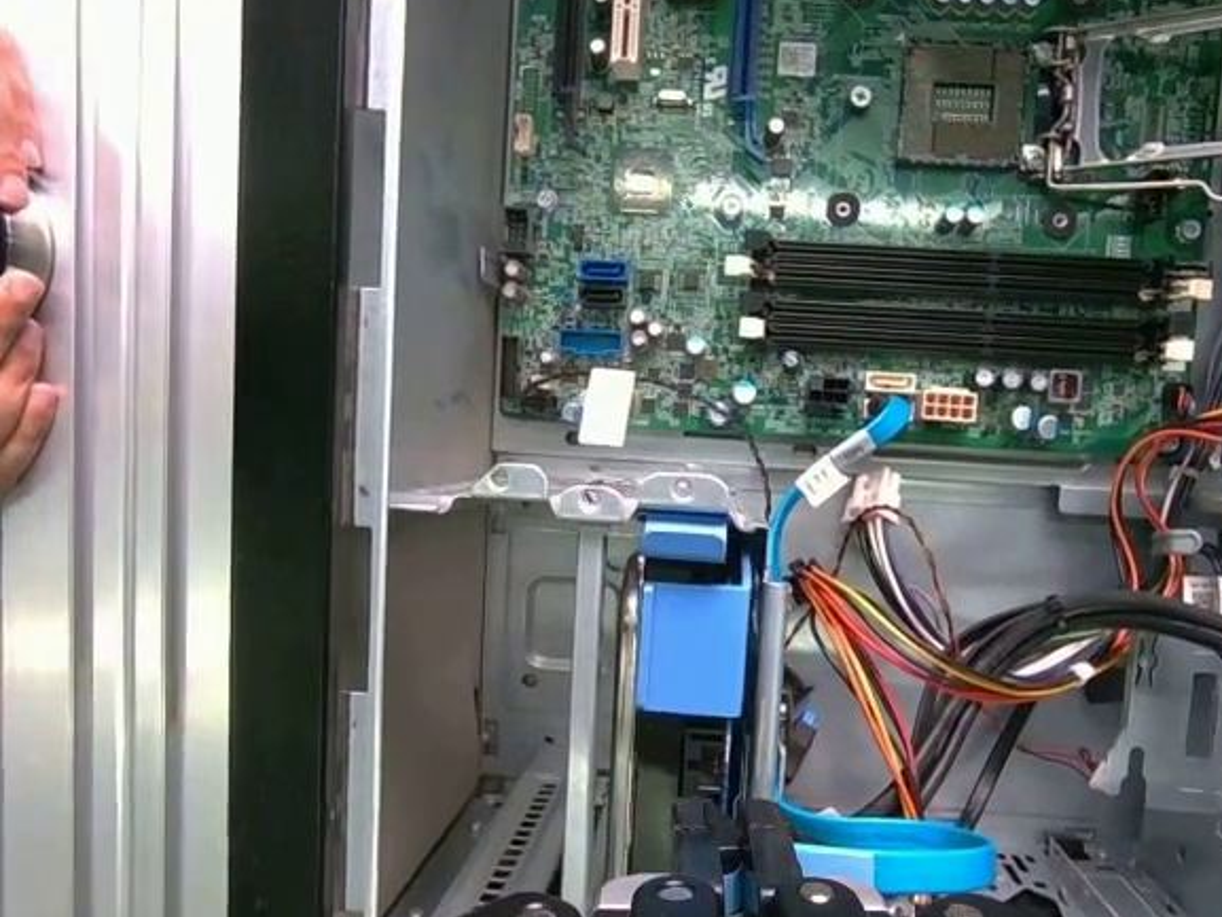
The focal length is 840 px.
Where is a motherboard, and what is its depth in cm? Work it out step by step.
Pixel: (788, 206)
Endpoints: (506, 193), (1208, 225)
Size in pixels = √((1208 − 506)² + (225 − 193)²) = 703 px
Real size ≈ 24.6 cm
Distance = focal length × real size ÷ size in pixels = 840 × 24.6 ÷ 703 = 29.4 cm
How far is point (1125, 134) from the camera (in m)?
0.285
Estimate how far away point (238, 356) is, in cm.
15.0
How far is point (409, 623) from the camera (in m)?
0.241
